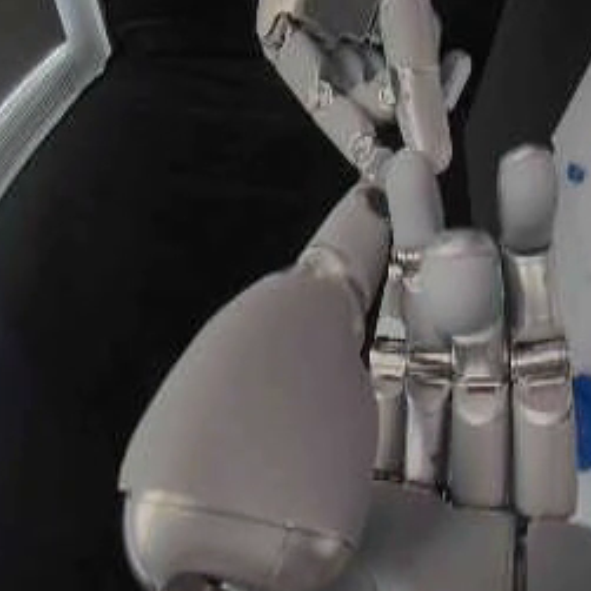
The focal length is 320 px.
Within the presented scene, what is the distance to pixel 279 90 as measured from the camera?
113.5 cm

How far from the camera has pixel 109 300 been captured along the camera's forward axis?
0.795m

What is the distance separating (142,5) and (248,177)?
4.219 feet

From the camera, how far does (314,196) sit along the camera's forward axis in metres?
0.884

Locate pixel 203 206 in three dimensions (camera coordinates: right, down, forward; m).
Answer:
(-0.274, -0.209, 0.905)

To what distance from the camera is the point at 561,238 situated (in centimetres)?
24.0

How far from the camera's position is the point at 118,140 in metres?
1.123

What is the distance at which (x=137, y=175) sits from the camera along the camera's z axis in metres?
1.006

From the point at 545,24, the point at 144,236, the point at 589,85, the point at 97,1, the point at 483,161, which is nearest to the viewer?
the point at 589,85

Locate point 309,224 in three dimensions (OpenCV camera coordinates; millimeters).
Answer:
(35, -152, 835)

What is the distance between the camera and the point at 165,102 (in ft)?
3.921

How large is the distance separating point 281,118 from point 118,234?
61.9 cm

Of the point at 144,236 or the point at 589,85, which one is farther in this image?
the point at 144,236

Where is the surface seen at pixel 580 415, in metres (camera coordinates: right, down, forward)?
(0.205, 0.073, 0.162)

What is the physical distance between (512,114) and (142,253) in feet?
3.008

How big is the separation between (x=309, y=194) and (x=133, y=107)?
935 mm

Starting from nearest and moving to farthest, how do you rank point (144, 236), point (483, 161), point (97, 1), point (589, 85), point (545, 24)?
point (589, 85)
point (545, 24)
point (483, 161)
point (144, 236)
point (97, 1)

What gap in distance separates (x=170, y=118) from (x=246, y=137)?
1.194 feet

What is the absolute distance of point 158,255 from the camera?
0.833 m

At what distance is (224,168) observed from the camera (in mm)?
968

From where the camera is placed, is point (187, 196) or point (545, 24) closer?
point (545, 24)

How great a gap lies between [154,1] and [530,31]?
5.814 feet

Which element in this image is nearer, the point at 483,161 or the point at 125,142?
the point at 483,161
